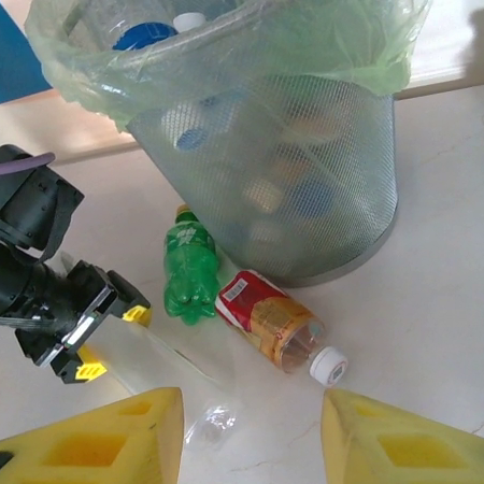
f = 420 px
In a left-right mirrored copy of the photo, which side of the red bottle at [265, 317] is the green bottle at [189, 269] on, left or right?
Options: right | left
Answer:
right
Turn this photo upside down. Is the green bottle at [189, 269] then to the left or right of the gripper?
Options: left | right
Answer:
right
